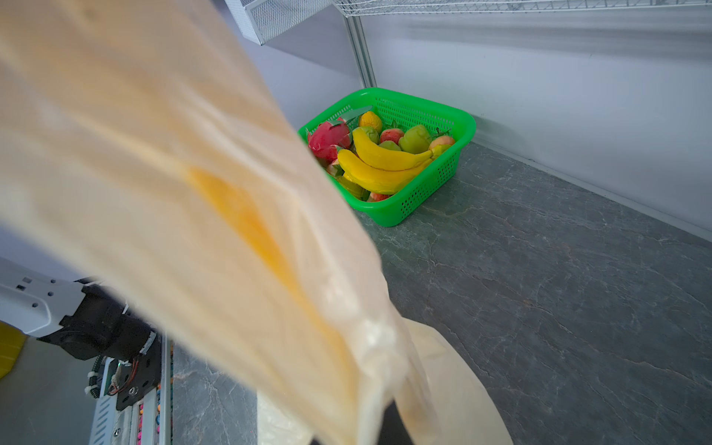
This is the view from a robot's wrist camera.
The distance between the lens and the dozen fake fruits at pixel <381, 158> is 16.8 inches.
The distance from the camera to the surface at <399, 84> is 27.2 inches.
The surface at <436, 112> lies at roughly 19.3 inches from the camera.
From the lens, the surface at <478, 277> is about 14.3 inches away.
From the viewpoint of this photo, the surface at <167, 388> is 16.4 inches away.
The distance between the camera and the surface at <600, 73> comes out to 13.0 inches.
